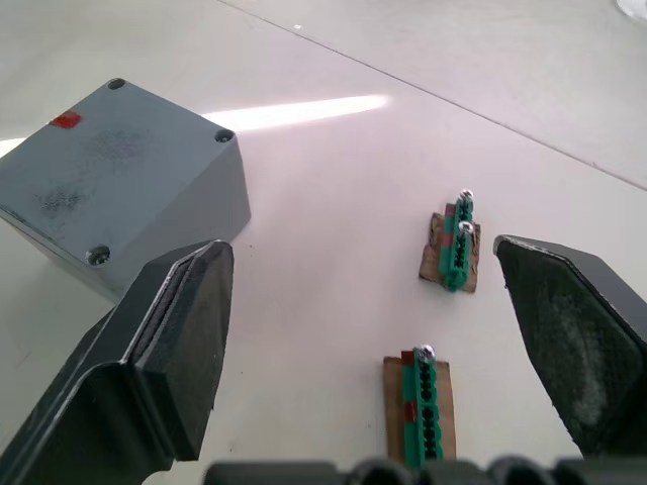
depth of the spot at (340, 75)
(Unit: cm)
26.8 cm.
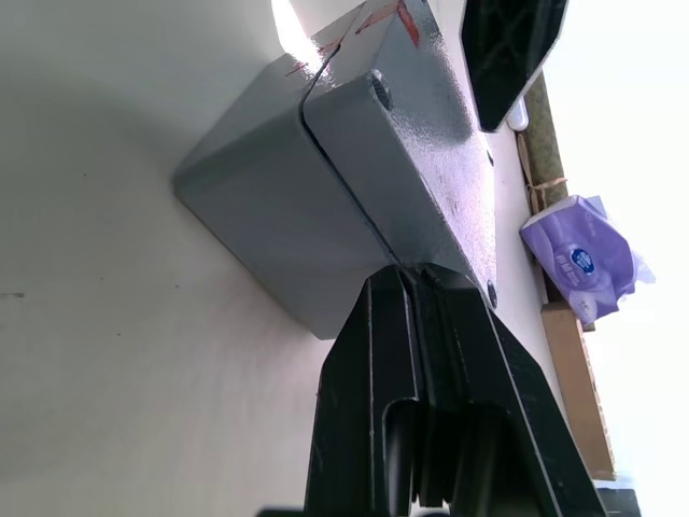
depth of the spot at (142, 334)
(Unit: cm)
8.5 cm.
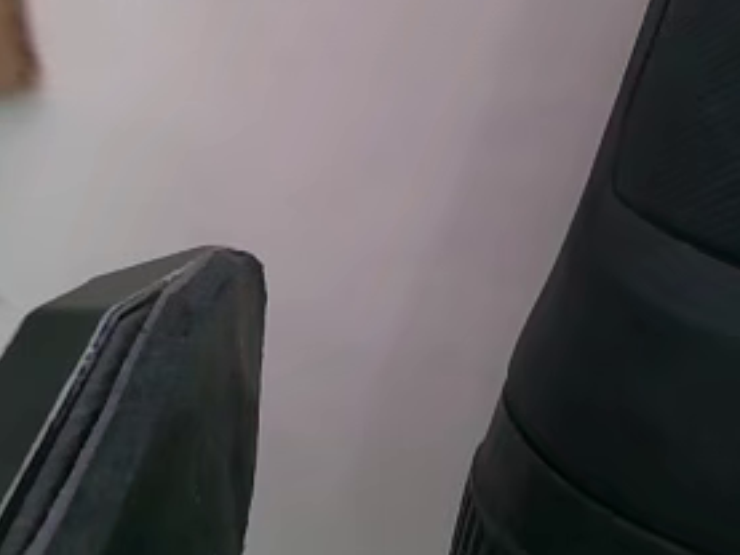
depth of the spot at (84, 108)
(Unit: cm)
12.8 cm.
